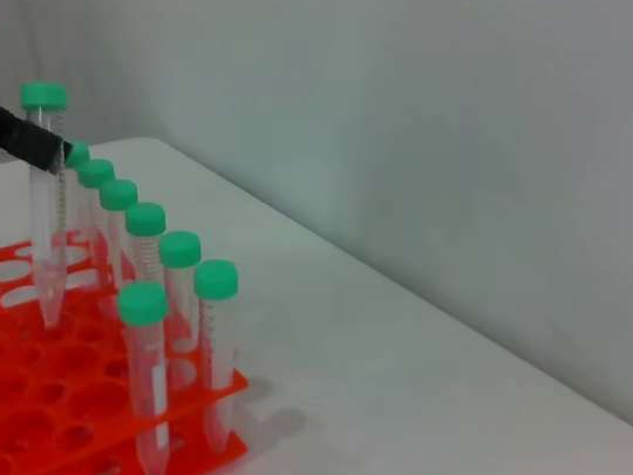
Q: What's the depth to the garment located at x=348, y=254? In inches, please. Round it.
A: garment not found
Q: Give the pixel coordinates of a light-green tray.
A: light-green tray not found
